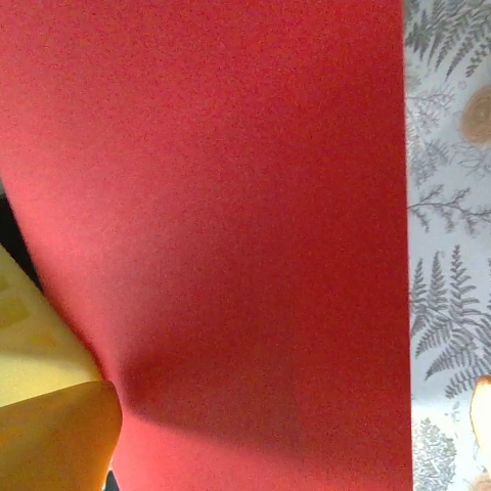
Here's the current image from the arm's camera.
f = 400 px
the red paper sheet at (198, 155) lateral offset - 1.7 cm to the left.
